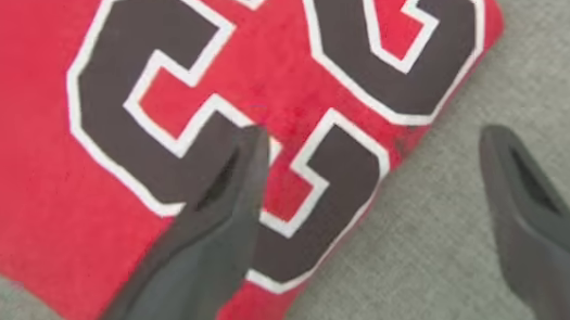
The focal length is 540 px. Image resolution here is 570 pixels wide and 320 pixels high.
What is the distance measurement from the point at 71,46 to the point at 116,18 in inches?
0.54

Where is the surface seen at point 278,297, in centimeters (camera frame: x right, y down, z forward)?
(-0.1, 3.4, 13.7)

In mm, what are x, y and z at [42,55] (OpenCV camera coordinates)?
(-59, -26, 138)

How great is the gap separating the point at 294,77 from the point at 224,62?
0.02m

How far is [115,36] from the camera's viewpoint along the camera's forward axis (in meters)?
0.13

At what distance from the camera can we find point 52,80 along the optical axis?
5.41 inches

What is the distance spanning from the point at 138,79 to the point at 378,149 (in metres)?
0.06

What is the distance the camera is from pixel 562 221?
76 mm

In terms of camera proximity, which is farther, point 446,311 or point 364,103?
point 446,311

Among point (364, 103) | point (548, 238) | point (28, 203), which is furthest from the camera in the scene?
point (28, 203)

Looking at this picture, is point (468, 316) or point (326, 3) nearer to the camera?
point (326, 3)

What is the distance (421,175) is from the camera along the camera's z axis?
0.509ft

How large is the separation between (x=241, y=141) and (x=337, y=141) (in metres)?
0.03

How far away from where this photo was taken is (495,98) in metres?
0.15

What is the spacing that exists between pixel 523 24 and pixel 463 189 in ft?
0.17

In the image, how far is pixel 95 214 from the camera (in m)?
0.14

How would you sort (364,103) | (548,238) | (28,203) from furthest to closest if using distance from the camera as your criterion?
1. (28,203)
2. (364,103)
3. (548,238)

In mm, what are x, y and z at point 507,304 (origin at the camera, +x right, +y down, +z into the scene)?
(65, 42, 151)

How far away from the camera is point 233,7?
0.13 metres

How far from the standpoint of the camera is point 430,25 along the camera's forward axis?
127 millimetres

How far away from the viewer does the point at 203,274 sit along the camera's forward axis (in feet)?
0.26

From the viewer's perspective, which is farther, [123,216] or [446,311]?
[446,311]

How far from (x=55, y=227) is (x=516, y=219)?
112 millimetres
